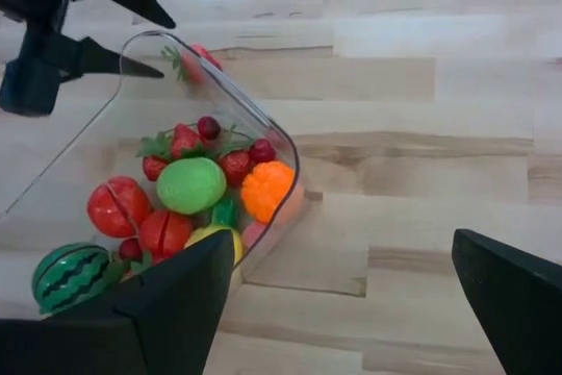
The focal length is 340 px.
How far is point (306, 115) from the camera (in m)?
0.325
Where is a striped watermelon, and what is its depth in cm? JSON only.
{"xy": [76, 272], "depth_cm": 27.4}
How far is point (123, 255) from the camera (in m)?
0.302
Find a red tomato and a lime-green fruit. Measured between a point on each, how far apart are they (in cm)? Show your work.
Red tomato: at (118, 203), depth ≈ 28.6 cm
Lime-green fruit: at (192, 178), depth ≈ 26.7 cm
Difference across the image ≈ 7.3 cm
Depth difference = 28.6 − 26.7 = 1.9 cm
Straight-line distance = √(difference across the image² + depth difference²) = √(7.3² + 1.9²) = 7.5 cm
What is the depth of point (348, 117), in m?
0.318
